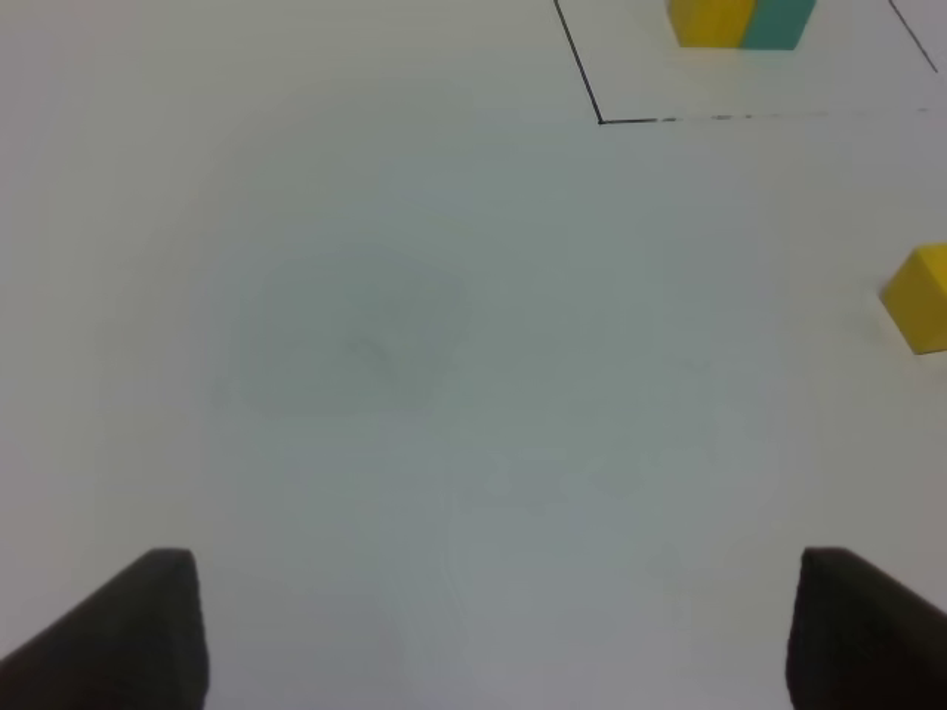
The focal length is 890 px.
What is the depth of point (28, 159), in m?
0.45
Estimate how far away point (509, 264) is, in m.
0.45
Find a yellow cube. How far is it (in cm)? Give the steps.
Pixel: (924, 298)
Endpoints: (913, 250), (913, 351)
Size in the image = 351 - 250 = 101 px
Actual size ≈ 4.9 cm
Distance = focal length * actual size / size in the image = 890 * 4.9 / 101 = 43.2 cm
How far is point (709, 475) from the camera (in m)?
0.39
